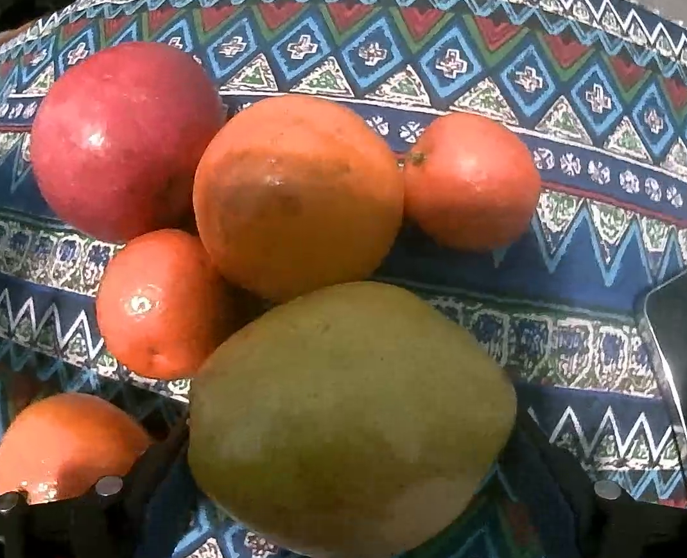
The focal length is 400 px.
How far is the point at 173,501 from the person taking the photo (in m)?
0.07

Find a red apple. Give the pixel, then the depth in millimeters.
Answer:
(124, 139), 92 millimeters

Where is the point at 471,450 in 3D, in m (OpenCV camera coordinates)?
(0.028, 0.037, 0.077)

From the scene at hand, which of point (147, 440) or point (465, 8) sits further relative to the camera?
point (465, 8)

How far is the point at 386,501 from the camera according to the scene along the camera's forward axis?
7.0 cm

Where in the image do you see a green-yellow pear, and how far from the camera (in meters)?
[349, 419], 0.071 meters

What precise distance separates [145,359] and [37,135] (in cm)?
8.2

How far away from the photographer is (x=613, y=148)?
14.4 cm

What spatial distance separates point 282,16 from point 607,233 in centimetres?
18.4

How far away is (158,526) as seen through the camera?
66mm

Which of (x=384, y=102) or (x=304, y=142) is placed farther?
(x=384, y=102)

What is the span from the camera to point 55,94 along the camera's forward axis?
0.299 ft

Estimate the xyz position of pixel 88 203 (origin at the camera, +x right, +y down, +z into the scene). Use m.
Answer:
(-0.076, -0.023, 0.099)

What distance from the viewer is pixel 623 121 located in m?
0.14

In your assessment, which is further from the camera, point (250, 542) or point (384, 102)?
point (384, 102)

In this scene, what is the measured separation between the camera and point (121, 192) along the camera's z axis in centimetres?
9.9

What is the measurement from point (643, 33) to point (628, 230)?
12.0cm

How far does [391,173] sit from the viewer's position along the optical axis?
0.11 metres

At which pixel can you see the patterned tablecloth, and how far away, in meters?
[598, 156], 0.144 meters

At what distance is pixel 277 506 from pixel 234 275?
0.199ft
